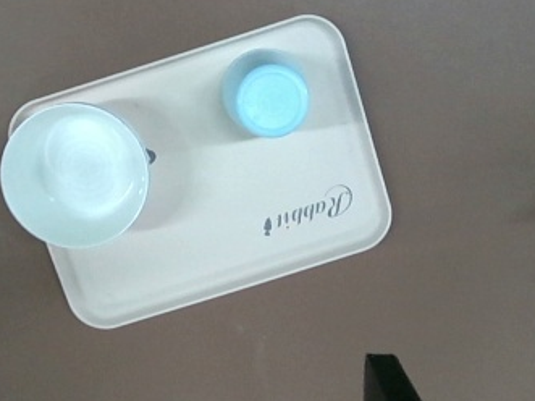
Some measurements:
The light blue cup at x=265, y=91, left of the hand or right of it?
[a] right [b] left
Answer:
a
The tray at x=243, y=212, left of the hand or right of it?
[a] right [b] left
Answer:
a
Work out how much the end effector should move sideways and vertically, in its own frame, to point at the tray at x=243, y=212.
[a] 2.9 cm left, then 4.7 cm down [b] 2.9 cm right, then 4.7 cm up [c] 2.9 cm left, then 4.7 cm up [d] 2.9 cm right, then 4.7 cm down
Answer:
d
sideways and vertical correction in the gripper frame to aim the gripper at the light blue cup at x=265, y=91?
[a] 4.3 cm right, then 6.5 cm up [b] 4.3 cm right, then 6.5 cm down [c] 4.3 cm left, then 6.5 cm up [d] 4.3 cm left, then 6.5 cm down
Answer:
a
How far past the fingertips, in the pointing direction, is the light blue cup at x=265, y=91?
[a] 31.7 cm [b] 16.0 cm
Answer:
a
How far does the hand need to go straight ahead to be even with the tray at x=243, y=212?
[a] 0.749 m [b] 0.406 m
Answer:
b
